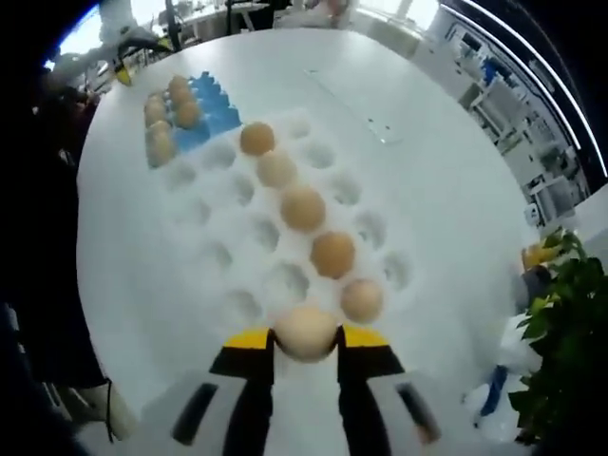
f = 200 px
[request] the brown egg seen at (332, 256) broader than 4 in
[reply] No.
[request] Along the viewing direction, how far away is the smooth tan egg seen at (362, 294) in inches? Digits only.
[reply] 6.3
